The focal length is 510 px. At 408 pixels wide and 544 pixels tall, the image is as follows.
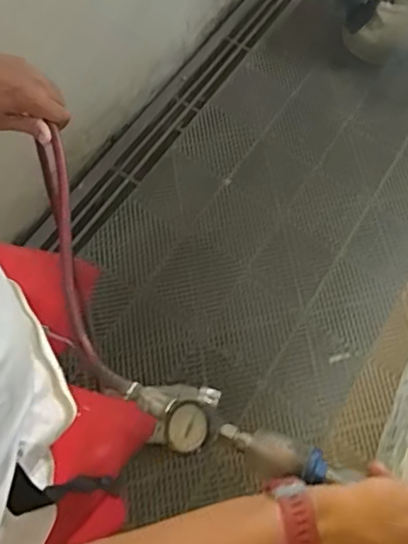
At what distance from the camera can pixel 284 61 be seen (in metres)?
1.657

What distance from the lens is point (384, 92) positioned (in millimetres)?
1531

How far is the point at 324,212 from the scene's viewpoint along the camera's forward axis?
1477 mm

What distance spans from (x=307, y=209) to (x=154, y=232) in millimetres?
445

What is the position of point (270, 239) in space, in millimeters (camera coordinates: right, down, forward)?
(193, -100, 1473)

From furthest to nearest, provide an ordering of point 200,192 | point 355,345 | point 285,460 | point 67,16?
point 200,192
point 355,345
point 67,16
point 285,460

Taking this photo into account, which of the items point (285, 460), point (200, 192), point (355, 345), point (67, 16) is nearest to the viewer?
point (285, 460)

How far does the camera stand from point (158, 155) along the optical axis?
157.0 centimetres

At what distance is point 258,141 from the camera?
5.190 ft

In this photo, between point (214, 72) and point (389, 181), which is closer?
point (389, 181)

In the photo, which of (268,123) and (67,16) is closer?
(67,16)

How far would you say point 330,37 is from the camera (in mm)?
1583

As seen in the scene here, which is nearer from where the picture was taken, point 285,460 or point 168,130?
point 285,460

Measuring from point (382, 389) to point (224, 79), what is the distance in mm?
1057

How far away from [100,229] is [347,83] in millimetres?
903

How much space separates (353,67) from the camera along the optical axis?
1.568m

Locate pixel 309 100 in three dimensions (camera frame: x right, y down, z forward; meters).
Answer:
(0.345, -0.561, 1.587)

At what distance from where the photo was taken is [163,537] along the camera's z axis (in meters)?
0.378

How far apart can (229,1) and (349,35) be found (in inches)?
17.41

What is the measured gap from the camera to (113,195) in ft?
5.045

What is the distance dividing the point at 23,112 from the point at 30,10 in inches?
25.34

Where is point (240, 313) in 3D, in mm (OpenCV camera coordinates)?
(104, 97, 1433)

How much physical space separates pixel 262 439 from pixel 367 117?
4.313 feet
